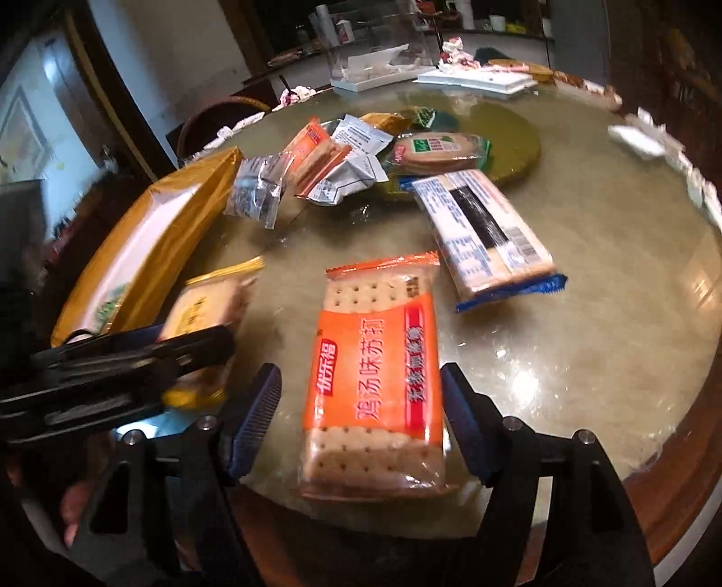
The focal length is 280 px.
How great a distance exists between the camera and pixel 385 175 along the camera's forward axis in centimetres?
20.7

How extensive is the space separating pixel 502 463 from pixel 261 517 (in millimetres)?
151

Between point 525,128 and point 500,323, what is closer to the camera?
point 500,323

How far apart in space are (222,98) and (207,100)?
0.10 meters

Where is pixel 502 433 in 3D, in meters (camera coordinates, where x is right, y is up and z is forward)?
(0.044, -0.041, 0.069)

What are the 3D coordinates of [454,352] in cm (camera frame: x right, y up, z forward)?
(5.9, -3.4, 16.2)

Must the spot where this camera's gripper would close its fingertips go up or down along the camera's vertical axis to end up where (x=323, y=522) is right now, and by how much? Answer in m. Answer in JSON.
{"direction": "down", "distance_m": 0.093}

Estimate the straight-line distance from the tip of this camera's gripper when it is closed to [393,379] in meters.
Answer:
0.02

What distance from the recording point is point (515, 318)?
16.2 cm

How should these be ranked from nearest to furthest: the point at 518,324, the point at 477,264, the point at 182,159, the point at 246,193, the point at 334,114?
the point at 477,264 < the point at 518,324 < the point at 246,193 < the point at 334,114 < the point at 182,159

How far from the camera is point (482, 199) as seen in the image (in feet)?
0.51

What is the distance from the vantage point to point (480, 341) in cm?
16.1

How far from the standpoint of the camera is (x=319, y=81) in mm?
1206

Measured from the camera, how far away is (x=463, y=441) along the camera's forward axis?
0.08 meters

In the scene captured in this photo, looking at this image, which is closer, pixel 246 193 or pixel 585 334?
pixel 585 334

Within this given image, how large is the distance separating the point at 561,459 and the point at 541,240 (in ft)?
0.60

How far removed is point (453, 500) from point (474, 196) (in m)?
0.18

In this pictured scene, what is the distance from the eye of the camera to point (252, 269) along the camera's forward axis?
16.5 cm

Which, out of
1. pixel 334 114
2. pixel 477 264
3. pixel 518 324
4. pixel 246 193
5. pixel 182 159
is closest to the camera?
pixel 477 264

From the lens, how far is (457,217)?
0.15 meters

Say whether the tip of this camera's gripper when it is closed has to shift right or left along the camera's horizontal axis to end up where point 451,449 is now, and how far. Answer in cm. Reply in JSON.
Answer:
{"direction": "right", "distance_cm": 5.0}

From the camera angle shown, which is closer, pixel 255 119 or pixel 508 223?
pixel 508 223

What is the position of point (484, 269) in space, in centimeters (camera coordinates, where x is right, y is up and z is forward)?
(6.3, 1.4, 12.7)

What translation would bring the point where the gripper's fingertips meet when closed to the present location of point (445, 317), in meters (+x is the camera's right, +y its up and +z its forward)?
(0.056, 0.024, 0.048)

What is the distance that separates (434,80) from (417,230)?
468mm

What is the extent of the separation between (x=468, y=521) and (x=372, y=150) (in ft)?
0.98

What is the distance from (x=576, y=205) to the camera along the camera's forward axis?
19.5cm
